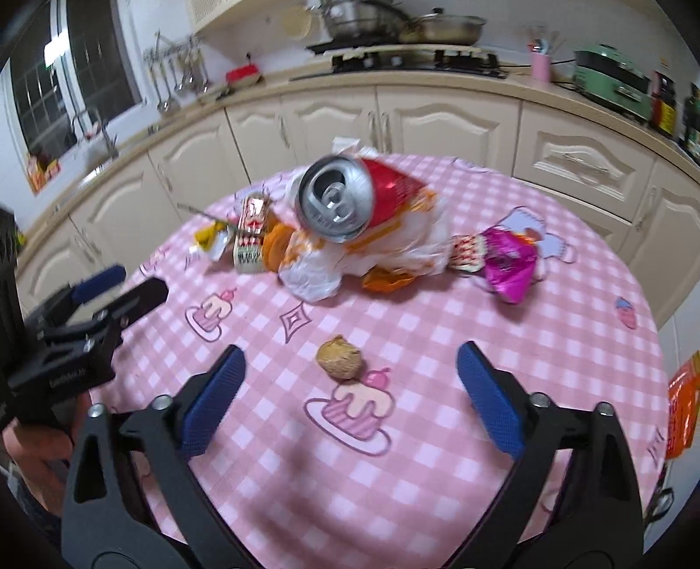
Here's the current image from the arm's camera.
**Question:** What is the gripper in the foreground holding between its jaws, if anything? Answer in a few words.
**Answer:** Nothing, its jaws are open

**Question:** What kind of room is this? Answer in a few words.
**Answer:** A kitchen

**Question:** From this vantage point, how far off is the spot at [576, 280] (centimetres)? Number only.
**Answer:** 16.8

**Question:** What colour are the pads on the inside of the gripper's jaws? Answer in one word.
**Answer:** Blue

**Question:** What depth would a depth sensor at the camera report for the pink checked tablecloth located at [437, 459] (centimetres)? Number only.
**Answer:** 11.1

